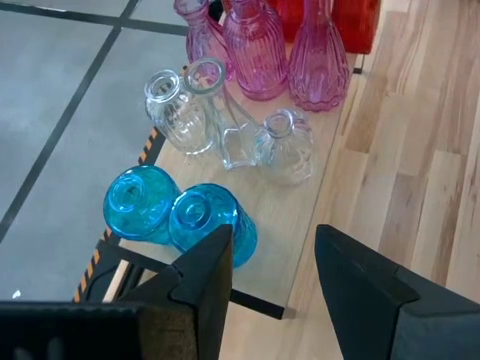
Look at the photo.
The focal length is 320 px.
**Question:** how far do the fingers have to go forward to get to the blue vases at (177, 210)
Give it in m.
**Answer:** Around 0.131 m

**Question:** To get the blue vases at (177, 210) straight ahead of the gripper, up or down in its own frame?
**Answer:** Down

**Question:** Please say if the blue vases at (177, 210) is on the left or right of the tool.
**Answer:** Left

